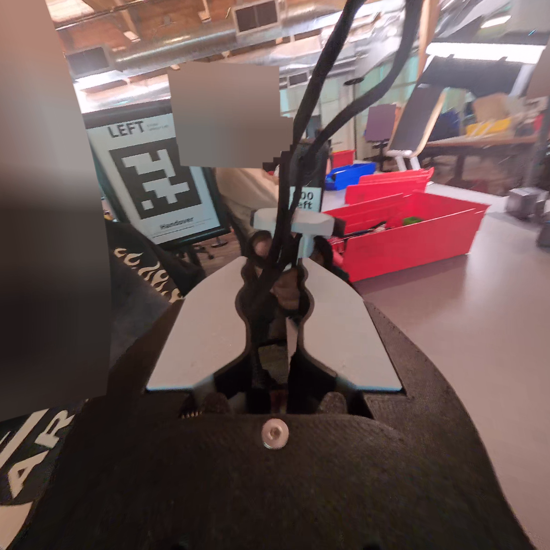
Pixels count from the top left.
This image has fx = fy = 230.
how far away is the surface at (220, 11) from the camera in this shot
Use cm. 391.3 centimetres.
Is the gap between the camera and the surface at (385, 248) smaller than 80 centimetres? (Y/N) Y.
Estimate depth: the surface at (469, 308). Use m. 0.355 metres.
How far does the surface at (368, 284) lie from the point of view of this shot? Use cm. 46.2 centimetres.
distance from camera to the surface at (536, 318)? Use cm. 31.6 centimetres.
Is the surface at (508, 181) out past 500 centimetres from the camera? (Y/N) N.
